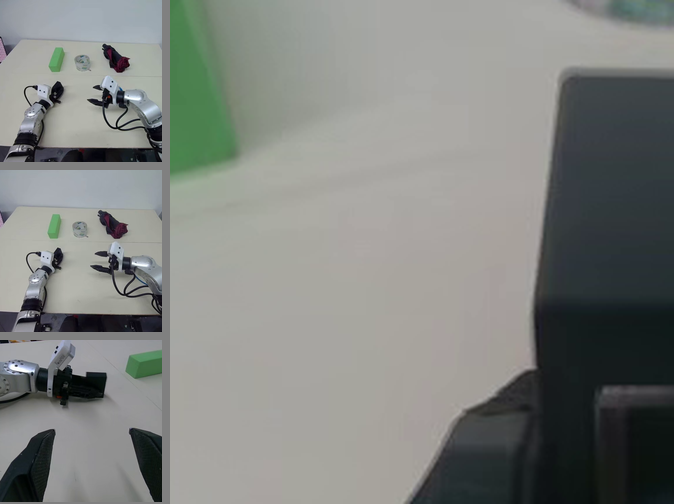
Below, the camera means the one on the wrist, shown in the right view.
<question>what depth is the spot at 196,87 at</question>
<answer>About 20.6 cm.</answer>
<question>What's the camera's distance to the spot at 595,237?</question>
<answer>About 7.5 cm.</answer>
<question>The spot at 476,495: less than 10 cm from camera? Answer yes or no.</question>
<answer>Yes.</answer>
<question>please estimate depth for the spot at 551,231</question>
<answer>About 7.6 cm.</answer>
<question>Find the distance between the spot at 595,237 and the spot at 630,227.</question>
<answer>About 0.3 cm.</answer>
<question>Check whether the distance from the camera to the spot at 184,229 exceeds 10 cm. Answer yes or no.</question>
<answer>Yes.</answer>
